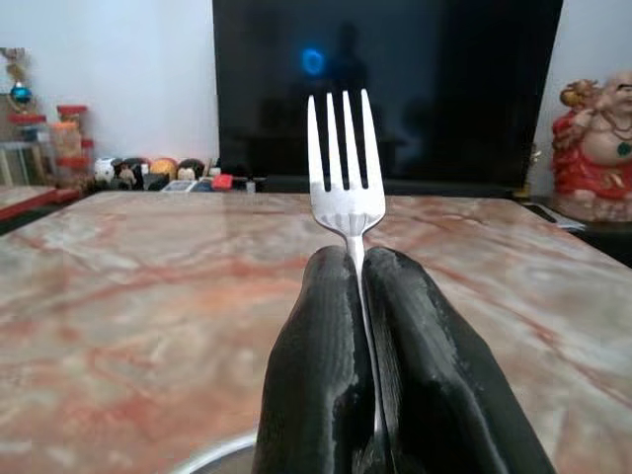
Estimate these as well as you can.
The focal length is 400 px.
Does the silver metal fork @ (348, 204) sit beyond the 20 centimetres mark from the camera? -> no
Estimate depth: the spot at pixel (111, 200). Round it. -> Around 81 centimetres.
Does the camera see the spot at pixel (16, 286) from a shorter distance than the spot at pixel (195, 433)? -> no
